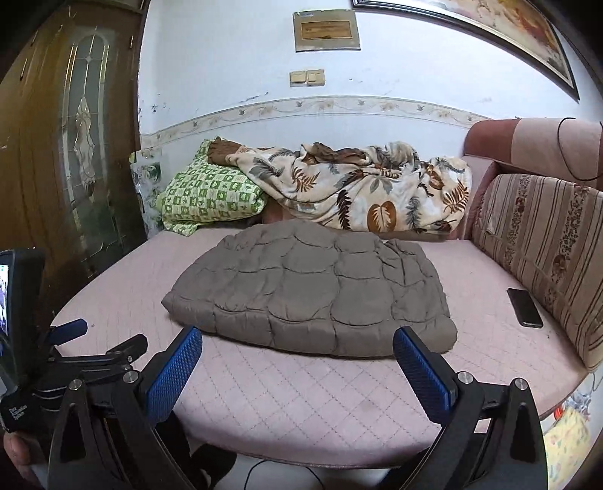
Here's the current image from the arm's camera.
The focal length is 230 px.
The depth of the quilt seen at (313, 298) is 35.6 cm.
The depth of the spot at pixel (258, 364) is 33.9 cm.
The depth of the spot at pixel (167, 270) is 63.9 cm.
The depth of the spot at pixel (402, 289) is 37.6 cm.
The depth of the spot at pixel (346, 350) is 32.0 cm.
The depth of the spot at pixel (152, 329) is 39.7 cm.
